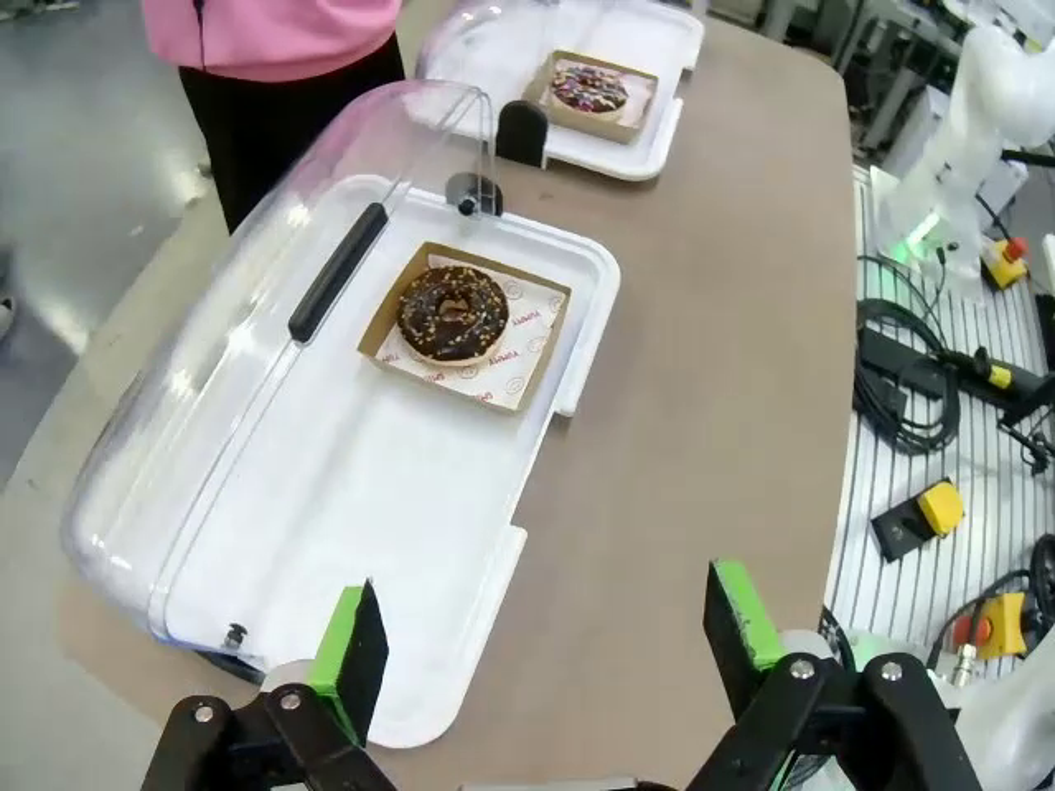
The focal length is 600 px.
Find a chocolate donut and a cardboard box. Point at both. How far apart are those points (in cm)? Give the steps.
Chocolate donut: pixel (452, 317), depth ≈ 49.0 cm
Cardboard box: pixel (503, 383), depth ≈ 49.2 cm
Offset in the image plane ≈ 7.0 cm
Depth offset = 49.2 − 49.0 = 0.2 cm
Distance = √(offset in the image plane² + depth offset²) = √(7.0² + 0.2²) = 7.0 cm
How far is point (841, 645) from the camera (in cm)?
53.5
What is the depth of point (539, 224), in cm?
54.6
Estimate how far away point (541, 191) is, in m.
0.60
